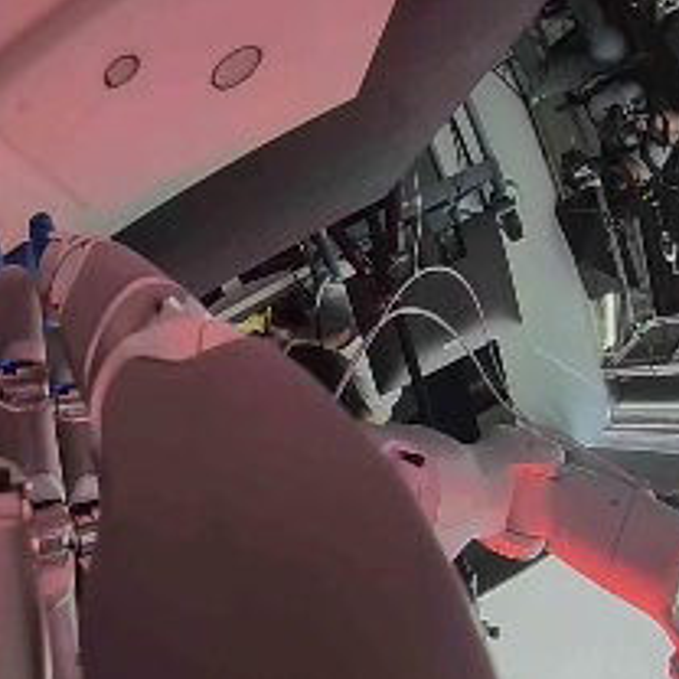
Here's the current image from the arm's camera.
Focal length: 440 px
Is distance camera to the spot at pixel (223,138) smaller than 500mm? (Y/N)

Y.

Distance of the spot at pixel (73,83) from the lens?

~10.8cm.

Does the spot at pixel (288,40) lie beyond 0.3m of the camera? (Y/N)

N.

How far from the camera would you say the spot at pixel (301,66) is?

~19.3cm.

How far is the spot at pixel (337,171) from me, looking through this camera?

~43.4cm.

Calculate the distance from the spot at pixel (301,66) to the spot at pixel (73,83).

~10.9cm.

